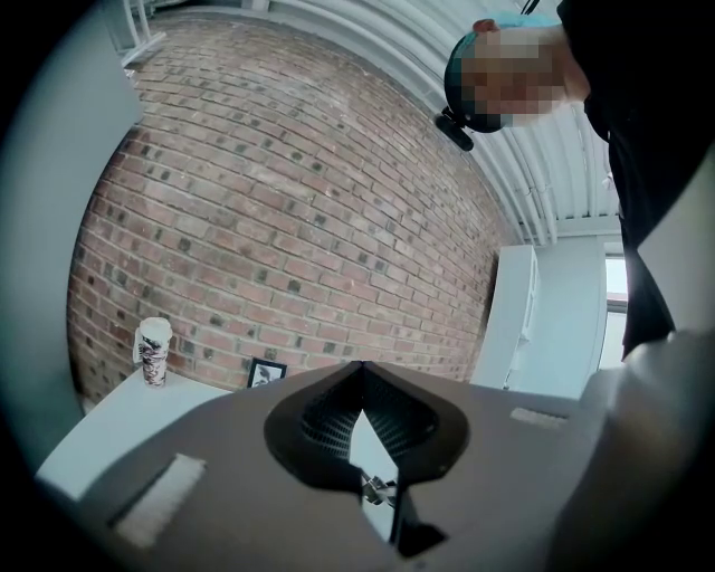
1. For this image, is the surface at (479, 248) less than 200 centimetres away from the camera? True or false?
True
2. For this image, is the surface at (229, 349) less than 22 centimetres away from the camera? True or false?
False
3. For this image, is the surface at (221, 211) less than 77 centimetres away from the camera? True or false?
True
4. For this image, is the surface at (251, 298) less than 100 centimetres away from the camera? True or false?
True
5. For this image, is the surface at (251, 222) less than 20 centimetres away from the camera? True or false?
False
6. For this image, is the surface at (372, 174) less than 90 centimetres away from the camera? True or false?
True
